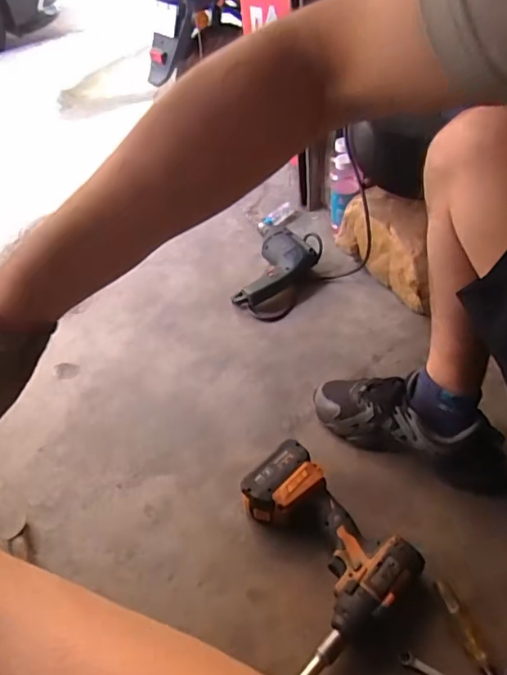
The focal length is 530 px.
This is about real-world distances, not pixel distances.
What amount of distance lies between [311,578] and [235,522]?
0.13 meters

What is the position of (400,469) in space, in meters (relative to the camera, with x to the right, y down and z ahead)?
(0.224, 0.201, 0.821)

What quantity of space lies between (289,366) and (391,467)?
26.2cm

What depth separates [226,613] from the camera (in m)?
0.71

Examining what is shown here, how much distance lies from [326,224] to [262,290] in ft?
1.25

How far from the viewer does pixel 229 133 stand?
1.038 ft

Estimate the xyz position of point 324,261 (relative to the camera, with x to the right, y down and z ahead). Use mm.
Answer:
(160, -173, 1201)

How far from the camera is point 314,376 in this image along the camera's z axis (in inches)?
37.58

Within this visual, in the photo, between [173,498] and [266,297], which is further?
[266,297]

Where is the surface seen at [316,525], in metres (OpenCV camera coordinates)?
(0.085, 0.254, 0.732)

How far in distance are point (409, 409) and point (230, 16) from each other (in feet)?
7.48

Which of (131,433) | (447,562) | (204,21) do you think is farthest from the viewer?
(204,21)

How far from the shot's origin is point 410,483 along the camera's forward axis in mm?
807

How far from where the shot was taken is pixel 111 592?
74.2cm

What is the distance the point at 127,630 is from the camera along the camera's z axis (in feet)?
0.68

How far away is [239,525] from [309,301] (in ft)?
1.66

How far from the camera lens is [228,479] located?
82.6 cm

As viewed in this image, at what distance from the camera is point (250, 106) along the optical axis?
1.017ft

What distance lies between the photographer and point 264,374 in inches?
38.64

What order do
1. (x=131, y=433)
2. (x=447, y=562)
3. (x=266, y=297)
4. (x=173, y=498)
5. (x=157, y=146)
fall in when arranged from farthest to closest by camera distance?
(x=266, y=297), (x=131, y=433), (x=173, y=498), (x=447, y=562), (x=157, y=146)

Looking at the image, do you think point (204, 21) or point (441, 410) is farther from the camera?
point (204, 21)

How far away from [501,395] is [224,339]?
50.8 cm

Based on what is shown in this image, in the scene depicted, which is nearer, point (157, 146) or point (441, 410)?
point (157, 146)
